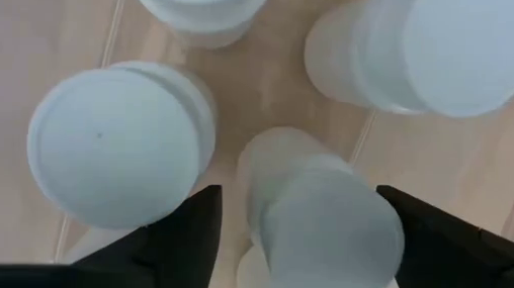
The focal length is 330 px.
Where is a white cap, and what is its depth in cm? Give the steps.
Position in the image: (114, 134)
Endpoints: (27, 149), (199, 149)
Span in pixels = 199 − 27 = 172 px
True span ≈ 3.4 cm
Depth = focal length × true span ÷ span in pixels = 330 × 3.4 ÷ 172 = 6.5 cm
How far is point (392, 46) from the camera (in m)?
0.078
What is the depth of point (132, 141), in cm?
6.7
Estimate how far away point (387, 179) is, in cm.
16.5
